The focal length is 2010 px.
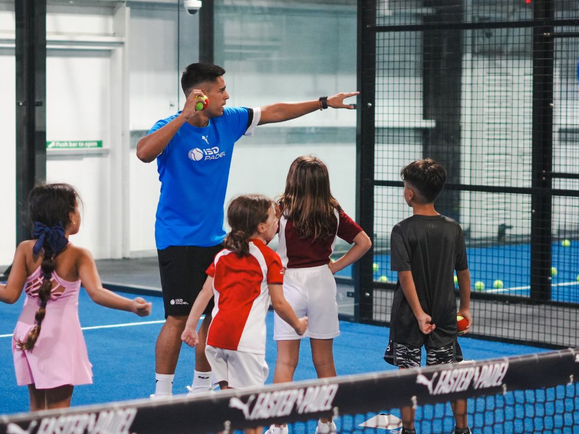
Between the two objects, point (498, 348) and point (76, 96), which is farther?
point (76, 96)

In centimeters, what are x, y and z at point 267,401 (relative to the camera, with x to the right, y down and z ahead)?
(-5, 42, 456)

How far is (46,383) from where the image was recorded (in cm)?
741

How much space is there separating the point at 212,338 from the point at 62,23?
13.1 meters

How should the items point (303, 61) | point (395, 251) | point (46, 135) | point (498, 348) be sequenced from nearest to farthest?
point (395, 251) → point (498, 348) → point (303, 61) → point (46, 135)

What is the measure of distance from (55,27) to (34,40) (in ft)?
4.03

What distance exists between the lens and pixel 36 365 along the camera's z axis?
7.41m

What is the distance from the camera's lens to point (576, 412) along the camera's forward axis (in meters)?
10.2

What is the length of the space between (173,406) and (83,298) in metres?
13.8

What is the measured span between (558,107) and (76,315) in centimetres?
1655

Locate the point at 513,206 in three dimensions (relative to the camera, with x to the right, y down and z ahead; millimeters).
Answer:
(2573, -115, 23148)

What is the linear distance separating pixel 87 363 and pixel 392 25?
24.5ft

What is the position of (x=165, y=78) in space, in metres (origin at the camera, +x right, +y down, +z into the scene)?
(-1.21, -1.35, 19.57)

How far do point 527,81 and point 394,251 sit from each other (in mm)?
12943

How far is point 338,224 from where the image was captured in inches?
364

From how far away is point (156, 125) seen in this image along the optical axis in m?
9.54

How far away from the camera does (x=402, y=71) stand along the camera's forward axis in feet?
65.5

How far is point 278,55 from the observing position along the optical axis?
1705 cm

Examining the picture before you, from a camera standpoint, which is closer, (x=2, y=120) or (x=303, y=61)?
(x=303, y=61)

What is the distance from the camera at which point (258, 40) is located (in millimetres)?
17167

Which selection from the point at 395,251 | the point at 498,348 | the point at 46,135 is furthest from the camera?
the point at 46,135

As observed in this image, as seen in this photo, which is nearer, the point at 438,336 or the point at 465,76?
the point at 438,336

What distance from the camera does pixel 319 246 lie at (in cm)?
923
